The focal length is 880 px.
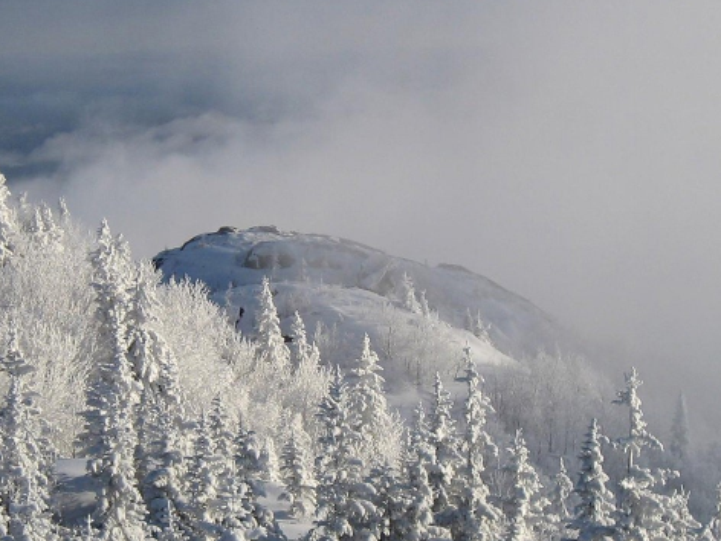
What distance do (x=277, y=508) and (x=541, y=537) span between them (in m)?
17.8

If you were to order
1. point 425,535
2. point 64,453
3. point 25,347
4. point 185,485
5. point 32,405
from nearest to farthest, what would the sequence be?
1. point 425,535
2. point 185,485
3. point 32,405
4. point 64,453
5. point 25,347

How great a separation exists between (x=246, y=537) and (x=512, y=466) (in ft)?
67.4

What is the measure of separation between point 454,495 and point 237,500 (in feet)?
64.8

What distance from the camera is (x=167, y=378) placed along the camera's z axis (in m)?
58.9

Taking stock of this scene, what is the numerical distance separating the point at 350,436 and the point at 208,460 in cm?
1895

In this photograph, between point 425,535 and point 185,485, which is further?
point 185,485

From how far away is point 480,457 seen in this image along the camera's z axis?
41.4 metres

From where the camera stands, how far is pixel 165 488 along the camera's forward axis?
144ft

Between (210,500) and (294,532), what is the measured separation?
52.2 ft

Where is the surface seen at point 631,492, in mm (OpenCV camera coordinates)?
(8625, 7067, 27802)

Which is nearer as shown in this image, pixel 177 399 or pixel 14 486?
pixel 14 486

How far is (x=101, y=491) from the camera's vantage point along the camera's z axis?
4231 centimetres

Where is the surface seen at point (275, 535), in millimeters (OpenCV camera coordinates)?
(-3938, 12410, 41815)

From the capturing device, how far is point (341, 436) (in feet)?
160

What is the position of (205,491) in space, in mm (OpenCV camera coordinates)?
(-5937, 8492, 34467)

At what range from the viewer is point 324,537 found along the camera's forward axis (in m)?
34.9

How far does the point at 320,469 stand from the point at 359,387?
2468cm

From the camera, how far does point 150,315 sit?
236 feet

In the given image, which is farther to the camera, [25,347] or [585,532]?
[25,347]

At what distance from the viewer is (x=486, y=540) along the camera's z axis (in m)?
37.4

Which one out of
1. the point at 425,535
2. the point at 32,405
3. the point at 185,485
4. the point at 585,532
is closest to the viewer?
the point at 585,532

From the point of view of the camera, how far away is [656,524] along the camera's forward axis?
28430 mm
